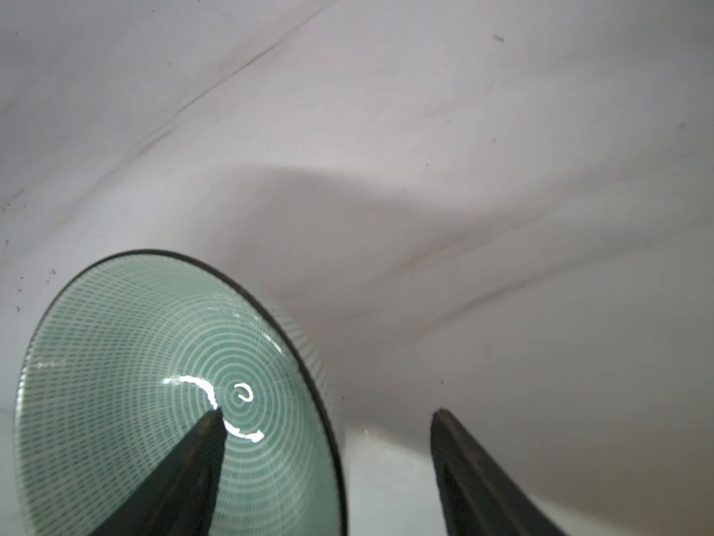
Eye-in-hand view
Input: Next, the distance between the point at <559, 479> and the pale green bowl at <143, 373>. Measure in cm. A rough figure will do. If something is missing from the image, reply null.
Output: 16 cm
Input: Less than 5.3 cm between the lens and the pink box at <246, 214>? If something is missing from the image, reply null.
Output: null
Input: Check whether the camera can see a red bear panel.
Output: no
